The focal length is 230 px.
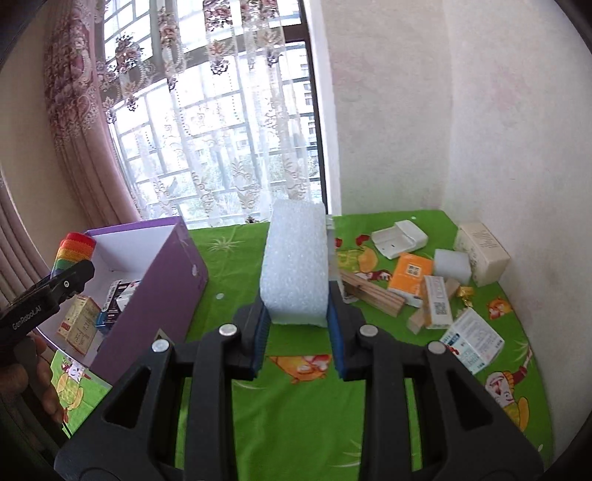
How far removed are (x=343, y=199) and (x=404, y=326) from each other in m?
0.27

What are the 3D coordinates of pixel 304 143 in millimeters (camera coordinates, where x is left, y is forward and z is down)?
(-15, 727, -294)

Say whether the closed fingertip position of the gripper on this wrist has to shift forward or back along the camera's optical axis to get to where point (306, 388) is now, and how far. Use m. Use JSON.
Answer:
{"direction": "forward", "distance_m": 0.068}

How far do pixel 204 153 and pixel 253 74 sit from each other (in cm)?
32.6

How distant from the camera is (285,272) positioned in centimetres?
10.5

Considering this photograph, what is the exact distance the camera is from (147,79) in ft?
1.81

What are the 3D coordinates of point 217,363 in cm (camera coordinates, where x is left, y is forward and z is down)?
(2.7, 6.1, 4.2)

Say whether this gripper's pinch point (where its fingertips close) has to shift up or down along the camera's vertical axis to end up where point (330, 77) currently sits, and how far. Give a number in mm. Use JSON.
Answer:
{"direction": "up", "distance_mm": 287}

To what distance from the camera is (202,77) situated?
561mm

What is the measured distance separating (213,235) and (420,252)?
0.39 metres

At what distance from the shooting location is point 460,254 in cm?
28.3

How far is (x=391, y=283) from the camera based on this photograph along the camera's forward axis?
0.892 feet

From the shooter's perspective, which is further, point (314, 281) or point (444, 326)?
point (444, 326)

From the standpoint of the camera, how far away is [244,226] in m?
0.46

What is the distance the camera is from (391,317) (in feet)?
0.84

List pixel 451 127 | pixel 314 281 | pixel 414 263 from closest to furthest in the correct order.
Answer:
pixel 314 281, pixel 414 263, pixel 451 127

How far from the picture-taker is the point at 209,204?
838mm

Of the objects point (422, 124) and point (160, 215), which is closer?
point (422, 124)

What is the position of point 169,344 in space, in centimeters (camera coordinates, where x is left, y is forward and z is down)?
(4.8, 6.7, 4.2)

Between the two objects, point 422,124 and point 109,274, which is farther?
point 109,274

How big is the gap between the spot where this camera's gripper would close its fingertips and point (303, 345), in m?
0.15

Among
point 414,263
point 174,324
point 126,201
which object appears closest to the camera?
point 174,324

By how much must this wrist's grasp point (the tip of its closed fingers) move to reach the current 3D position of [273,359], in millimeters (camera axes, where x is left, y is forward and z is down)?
(31, 100, 110)

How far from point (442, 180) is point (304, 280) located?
1.435ft

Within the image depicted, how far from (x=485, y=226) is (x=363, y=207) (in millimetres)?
245

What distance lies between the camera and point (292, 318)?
105 mm

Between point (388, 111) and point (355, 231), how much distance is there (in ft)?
0.74
